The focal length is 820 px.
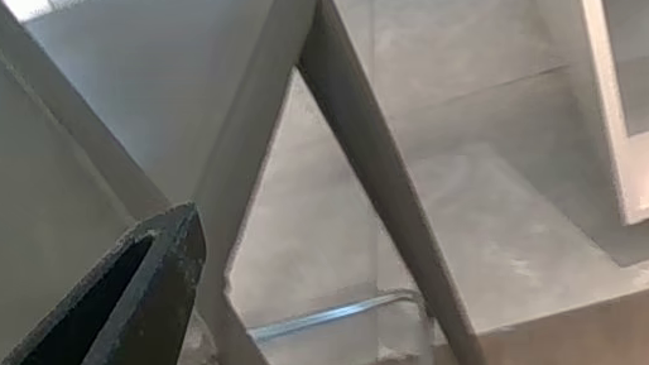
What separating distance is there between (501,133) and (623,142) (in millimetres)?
481

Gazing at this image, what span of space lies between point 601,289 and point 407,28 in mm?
925

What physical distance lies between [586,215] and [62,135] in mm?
905

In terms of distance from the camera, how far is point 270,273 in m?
1.252

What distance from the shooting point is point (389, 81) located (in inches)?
62.20

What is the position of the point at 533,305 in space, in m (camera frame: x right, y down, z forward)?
(0.263, 0.153, 0.984)

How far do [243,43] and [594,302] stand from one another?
24.62 inches

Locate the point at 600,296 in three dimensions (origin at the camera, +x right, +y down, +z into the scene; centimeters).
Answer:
(33.8, 13.9, 95.0)

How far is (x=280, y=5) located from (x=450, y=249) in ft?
2.135

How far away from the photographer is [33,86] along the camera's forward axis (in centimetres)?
28.1

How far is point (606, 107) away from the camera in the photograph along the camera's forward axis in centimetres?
81.1

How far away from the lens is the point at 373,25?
180.6 cm

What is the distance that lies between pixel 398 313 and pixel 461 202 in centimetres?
22.2

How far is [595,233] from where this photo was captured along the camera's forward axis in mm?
1039

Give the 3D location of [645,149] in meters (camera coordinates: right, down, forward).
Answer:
(0.388, -0.041, 0.939)

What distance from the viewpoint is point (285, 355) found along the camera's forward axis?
109.7cm

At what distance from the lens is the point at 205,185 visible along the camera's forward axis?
1.239ft

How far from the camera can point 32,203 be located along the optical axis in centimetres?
29.5
